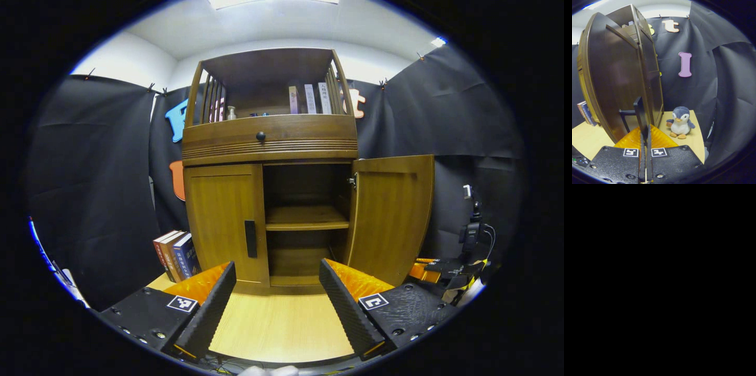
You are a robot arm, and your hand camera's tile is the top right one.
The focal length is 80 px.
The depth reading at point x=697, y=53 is 791 mm.
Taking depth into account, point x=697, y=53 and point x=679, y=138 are 943 mm apart.
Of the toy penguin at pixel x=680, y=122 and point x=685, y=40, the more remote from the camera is point x=685, y=40.
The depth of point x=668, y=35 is 725 mm.
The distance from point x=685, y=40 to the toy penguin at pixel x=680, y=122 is 937 mm.
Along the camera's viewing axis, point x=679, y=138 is 436 mm out.
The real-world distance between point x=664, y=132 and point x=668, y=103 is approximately 481 mm.
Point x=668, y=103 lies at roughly 959 mm from the camera.
